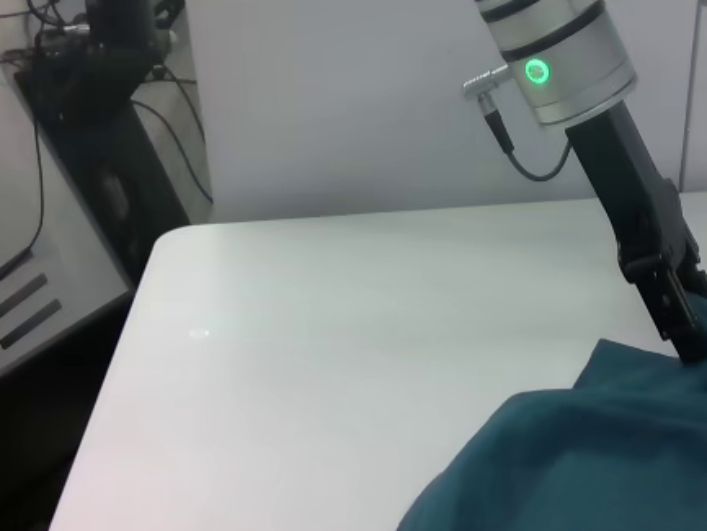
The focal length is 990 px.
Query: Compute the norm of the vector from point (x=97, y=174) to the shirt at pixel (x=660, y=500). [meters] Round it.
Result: Estimated: 1.44 meters.
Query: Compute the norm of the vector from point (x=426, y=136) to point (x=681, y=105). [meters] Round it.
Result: Estimated: 0.20 meters.
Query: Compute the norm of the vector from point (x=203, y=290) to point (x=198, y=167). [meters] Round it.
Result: Estimated: 1.20 meters.
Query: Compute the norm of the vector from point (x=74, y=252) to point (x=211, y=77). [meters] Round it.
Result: Estimated: 1.06 meters.
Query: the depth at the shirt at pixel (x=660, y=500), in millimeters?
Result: Approximately 476 millimeters.
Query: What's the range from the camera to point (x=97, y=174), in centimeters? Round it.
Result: Point (x=97, y=174) sits about 176 centimeters away.
